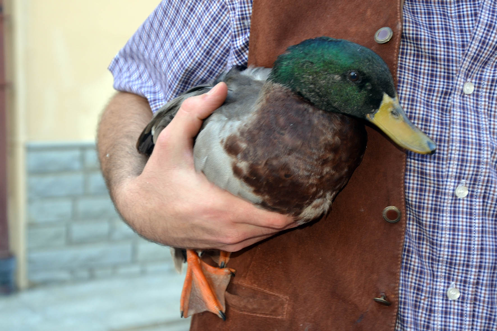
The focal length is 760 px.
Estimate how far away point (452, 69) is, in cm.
62.0
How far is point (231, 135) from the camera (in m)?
0.62
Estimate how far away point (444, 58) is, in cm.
61.9
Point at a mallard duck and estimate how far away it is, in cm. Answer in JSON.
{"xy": [289, 138], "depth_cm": 60.5}
